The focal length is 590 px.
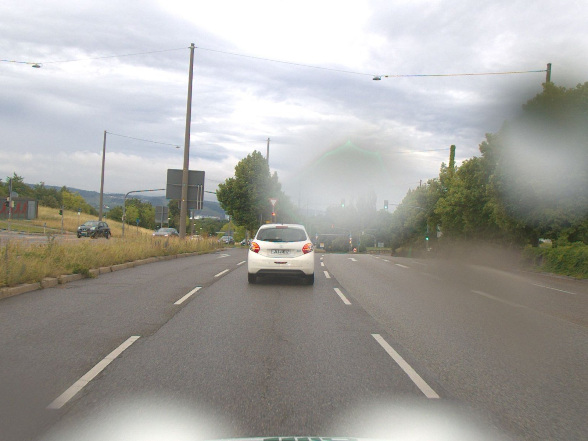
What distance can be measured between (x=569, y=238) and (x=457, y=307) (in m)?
18.8

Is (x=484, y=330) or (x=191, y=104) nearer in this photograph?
(x=484, y=330)

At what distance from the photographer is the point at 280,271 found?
1376cm

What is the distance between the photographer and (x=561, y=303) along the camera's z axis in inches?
486

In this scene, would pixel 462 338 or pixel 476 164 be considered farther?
pixel 476 164

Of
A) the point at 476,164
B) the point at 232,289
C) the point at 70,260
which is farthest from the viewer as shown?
the point at 476,164

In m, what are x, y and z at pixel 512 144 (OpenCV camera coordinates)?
(11.55, -3.81, 31.66)

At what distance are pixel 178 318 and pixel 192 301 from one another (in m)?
2.00

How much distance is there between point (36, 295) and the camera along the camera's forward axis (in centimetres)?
1129

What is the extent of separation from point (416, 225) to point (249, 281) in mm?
64624

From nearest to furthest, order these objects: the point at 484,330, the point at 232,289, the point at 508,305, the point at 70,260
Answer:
the point at 484,330
the point at 508,305
the point at 232,289
the point at 70,260

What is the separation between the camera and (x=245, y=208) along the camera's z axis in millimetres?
64374

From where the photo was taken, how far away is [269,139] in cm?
6693

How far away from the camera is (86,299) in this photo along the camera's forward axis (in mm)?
10968

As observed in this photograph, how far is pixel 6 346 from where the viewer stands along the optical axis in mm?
6855

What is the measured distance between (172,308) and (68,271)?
19.4 ft

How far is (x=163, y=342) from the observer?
726 centimetres

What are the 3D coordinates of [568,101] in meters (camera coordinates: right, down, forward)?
(14.91, -6.14, 32.55)

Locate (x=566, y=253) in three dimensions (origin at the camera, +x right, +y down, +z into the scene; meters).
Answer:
(11.52, 1.32, 25.37)

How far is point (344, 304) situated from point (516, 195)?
938 inches

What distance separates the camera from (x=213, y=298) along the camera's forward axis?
37.6 feet

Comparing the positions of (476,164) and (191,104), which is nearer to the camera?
(191,104)

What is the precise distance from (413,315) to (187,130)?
28.4 meters
